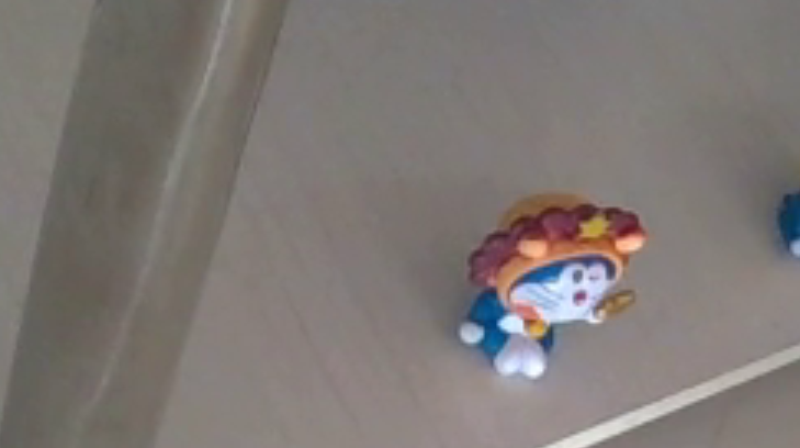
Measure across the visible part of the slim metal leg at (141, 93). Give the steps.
True size ≈ 1.8 cm
Edge pixels: (81, 76), (248, 126)
Size in the image = √((248 - 81)² + (126 - 76)²) = 174 px
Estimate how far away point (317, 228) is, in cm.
30.0
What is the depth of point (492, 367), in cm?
30.2
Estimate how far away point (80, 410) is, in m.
0.18
